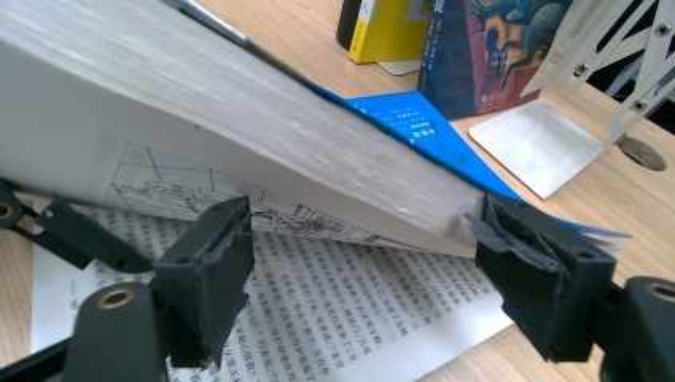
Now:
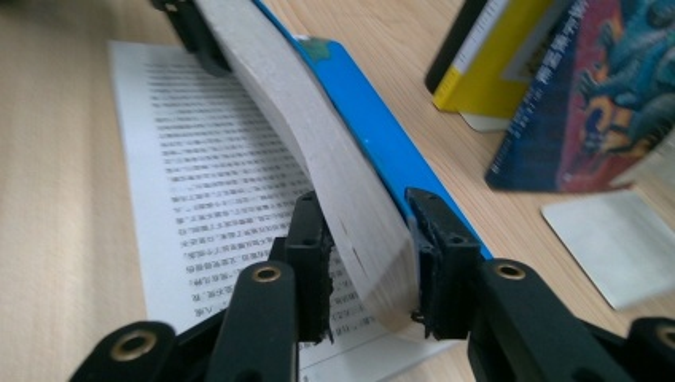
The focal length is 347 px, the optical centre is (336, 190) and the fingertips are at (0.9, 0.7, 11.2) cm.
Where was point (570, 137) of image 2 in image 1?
[477, 60]
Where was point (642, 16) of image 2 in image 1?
out of view
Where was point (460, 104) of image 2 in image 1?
[375, 53]
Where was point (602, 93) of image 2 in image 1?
[493, 13]
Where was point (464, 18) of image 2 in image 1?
out of view
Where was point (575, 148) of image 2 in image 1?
[483, 70]
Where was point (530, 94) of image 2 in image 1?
[432, 26]
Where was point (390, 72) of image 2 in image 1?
[302, 37]
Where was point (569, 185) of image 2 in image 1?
[487, 105]
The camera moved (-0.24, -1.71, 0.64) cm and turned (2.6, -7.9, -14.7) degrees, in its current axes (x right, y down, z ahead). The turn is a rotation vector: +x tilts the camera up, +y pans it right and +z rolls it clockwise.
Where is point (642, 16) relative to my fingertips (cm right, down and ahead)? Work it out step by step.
Match in image 1: out of view, so can't triangulate
Depth ≈ 21.5 cm
Right of the camera = (x - centre x) × depth / focal length = (642 - 336) × 21.5 / 347 = 19.0 cm
Down from the camera = (y - centre y) × depth / focal length = (16 - 190) × 21.5 / 347 = -10.8 cm
Offset = (right, down, depth) - fingertips = (19.0, -10.8, 21.5) - (0.9, 0.7, 11.2) = (18.1, -11.5, 10.3) cm
Would closing now pinch that exact spot? no
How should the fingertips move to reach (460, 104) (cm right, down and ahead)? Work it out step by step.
Match in image 1: (375, 53)
Lens distortion: small
Corrected for the turn = (375, 53) rotated by (-2.6, 7.9, 14.7) degrees = (455, 87)
Disparity in y = 87 - 104 = -17 px
Pixels from centre = 87 - 190 = -103 px
Depth = (focal length × move down - pixels from centre × move ahead) / disparity = (347 × (-1.71) - (-103) × 0.64) / (-17) = (-593.37 - (-65.92)) / (-17) = -527.45 / (-17) = 31.0 cm
Right of the camera = (x - centre x) × depth / focal length = (460 - 336) × 31.0 / 347 = 11.1 cm
Down from the camera = (y - centre y) × depth / focal length = (104 - 190) × 31.0 / 347 = -7.7 cm
Offset = (right, down, depth) - fingertips = (11.1, -7.7, 31.0) - (0.9, 0.7, 11.2) = (10.2, -8.4, 19.8) cm
Would closing now pinch that exact spot? no
